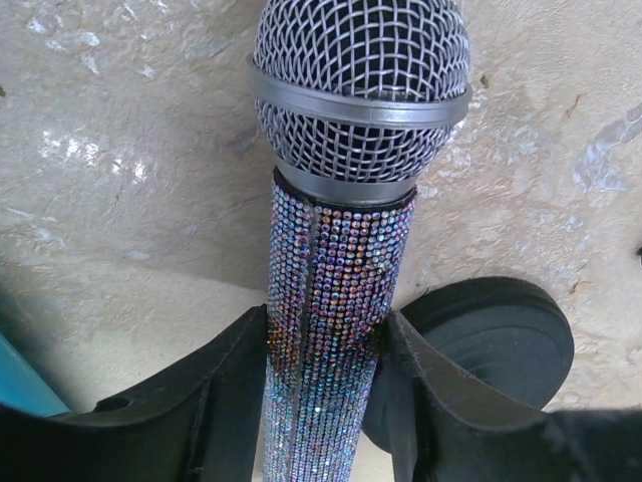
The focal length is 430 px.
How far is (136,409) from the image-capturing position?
6.8 cm

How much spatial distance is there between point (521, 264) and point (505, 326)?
0.027m

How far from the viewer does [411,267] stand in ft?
0.552

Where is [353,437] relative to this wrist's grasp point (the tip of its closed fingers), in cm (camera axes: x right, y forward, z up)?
(1.0, 0.1, -4.3)

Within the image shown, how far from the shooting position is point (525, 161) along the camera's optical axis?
0.151 metres

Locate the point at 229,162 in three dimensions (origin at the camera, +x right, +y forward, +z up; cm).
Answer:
(-2.8, 13.3, 2.4)

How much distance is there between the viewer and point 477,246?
169mm

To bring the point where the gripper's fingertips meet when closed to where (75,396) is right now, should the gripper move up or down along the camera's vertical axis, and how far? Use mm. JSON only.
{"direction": "down", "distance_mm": 35}

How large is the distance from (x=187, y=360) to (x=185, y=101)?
2.76 inches

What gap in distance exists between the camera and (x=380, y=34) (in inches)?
3.14

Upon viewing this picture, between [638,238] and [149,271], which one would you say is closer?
[149,271]

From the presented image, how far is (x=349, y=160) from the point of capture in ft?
0.300

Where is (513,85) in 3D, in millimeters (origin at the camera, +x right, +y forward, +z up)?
(62, 135, 50)

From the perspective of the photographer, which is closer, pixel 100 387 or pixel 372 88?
pixel 372 88

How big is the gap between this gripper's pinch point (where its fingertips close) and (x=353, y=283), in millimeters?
41

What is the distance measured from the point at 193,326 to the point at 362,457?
13.1 centimetres

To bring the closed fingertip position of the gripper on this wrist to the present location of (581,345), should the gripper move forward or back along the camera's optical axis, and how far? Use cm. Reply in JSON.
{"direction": "forward", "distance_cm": 7.1}

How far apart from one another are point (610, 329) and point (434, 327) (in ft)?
0.383

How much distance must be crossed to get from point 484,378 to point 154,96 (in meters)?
0.168

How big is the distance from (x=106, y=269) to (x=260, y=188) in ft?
0.189

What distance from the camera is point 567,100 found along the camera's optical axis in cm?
14.1

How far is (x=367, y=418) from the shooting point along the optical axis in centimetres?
19.5

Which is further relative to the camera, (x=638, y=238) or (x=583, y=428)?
(x=638, y=238)

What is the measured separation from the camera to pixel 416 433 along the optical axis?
7.1 cm

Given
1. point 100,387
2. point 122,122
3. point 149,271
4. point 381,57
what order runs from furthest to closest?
point 100,387 → point 149,271 → point 122,122 → point 381,57

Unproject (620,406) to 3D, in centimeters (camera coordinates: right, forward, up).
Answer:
(19.2, 26.1, -10.6)

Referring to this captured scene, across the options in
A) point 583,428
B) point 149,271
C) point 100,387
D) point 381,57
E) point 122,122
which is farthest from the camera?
point 100,387
